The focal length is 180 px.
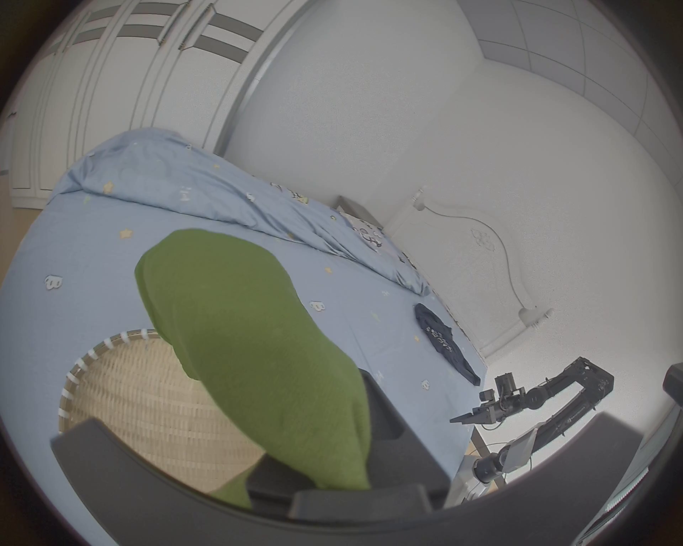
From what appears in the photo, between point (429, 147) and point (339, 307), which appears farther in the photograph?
point (429, 147)

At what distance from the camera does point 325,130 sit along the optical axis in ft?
4.244

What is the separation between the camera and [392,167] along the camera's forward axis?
1.822 metres

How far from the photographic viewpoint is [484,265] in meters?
1.131

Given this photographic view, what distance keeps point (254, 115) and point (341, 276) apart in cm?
132.5

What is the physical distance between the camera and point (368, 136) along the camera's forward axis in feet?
4.817

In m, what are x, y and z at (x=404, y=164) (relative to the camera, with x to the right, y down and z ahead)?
(0.665, -1.158, 1.724)

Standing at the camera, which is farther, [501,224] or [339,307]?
[501,224]

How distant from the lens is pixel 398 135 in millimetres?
1560

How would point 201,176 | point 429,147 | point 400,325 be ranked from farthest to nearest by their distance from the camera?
point 429,147
point 400,325
point 201,176

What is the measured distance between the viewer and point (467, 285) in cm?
121.3

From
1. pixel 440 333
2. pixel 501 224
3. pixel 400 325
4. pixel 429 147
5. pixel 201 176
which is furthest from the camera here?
pixel 429 147

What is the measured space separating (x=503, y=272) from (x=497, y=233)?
28.5 centimetres

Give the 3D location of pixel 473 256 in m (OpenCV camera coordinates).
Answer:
(0.985, -0.123, 1.194)

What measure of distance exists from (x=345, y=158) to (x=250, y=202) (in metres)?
1.360

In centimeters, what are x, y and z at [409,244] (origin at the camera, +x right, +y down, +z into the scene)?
(60.8, -26.0, 159.0)

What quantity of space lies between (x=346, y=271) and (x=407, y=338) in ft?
1.171

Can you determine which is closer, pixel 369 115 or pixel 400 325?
pixel 400 325

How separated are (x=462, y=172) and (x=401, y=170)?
654mm

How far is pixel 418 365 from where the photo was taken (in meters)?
0.577

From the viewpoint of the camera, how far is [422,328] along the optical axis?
2.591 feet

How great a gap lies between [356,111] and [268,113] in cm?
72.8

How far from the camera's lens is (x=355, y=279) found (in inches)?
29.45
